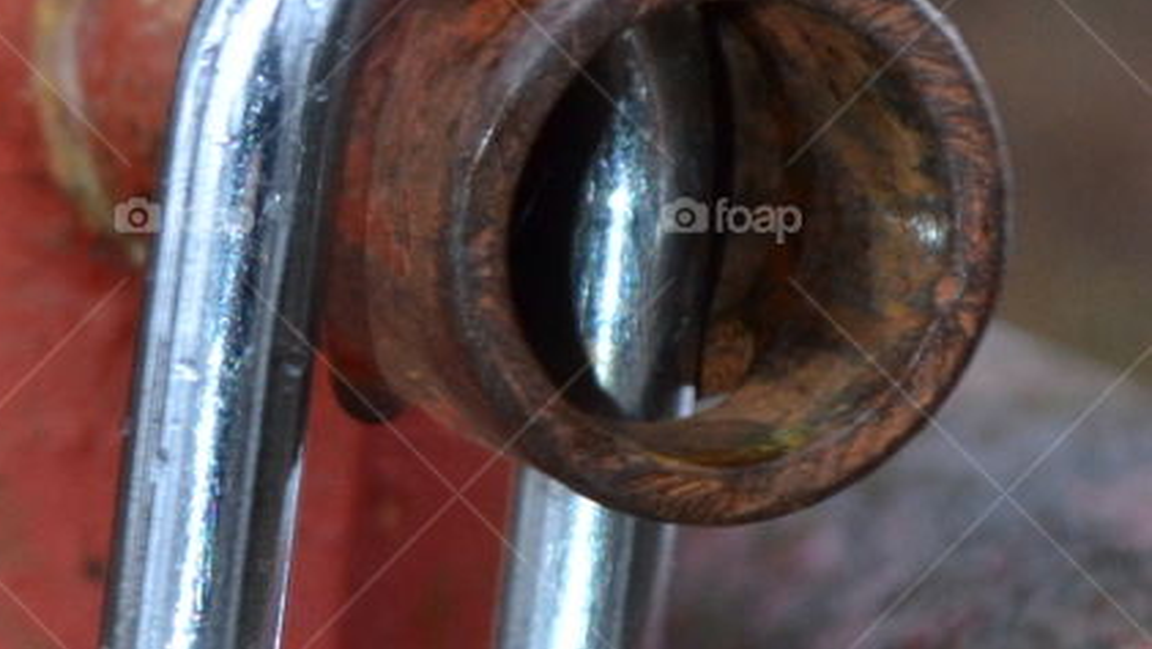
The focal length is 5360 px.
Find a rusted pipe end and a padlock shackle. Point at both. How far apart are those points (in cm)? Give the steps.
Rusted pipe end: pixel (773, 212), depth ≈ 32.1 cm
Padlock shackle: pixel (280, 228), depth ≈ 32.3 cm
Gap across the image ≈ 2.9 cm
Depth gap = 32.3 - 32.1 = 0.2 cm
Total distance = √(gap across the image² + depth gap²) = √(2.9² + 0.2²) = 2.9 cm
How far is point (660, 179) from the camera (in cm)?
32.0
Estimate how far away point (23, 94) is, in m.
0.352
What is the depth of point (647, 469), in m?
0.300
